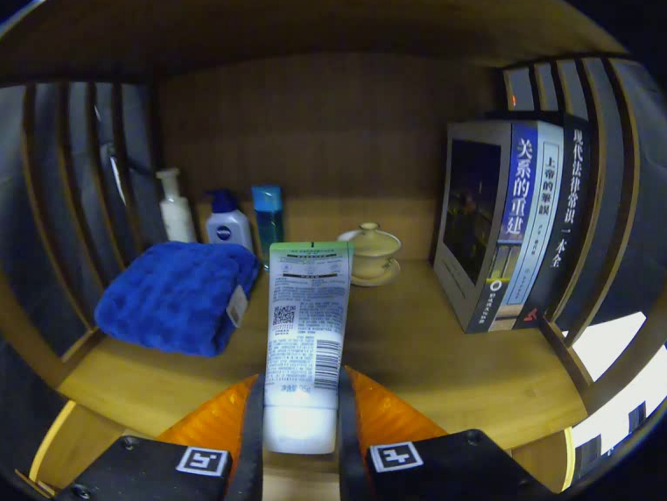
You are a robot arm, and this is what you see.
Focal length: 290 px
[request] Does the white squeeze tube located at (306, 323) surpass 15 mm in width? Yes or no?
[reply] yes
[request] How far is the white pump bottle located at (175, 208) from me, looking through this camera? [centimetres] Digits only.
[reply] 42.6
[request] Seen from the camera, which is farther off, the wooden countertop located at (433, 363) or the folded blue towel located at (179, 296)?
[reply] folded blue towel
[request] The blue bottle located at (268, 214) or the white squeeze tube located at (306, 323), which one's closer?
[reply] white squeeze tube
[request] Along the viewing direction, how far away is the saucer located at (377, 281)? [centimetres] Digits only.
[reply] 36.7
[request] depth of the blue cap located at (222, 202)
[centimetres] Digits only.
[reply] 40.7
